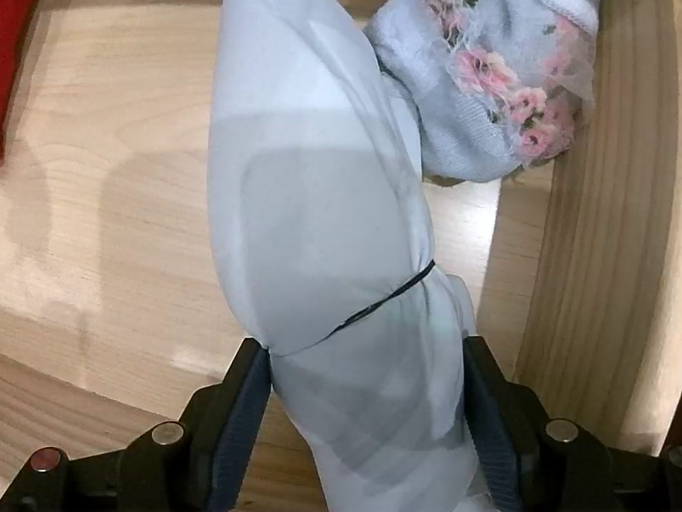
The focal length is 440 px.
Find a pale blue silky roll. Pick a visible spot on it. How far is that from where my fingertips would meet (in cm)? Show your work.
Where the fingertips would meet: at (368, 356), depth ≈ 12.9 cm
Pale blue silky roll: at (307, 182), depth ≈ 8.1 cm
Ahead = object depth - fingertip depth = 8.1 - 12.9 = -4.8 cm
Right of the fingertips ≈ -1.2 cm
Down from the fingertips ≈ -4.7 cm
Straight-line distance = √(ahead² + right² + down²) = √((-4.8)² + (-1.2)² + (-4.7)²) = 6.8 cm
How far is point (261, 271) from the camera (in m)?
0.085
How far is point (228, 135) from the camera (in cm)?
8.2
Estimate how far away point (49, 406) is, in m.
0.122
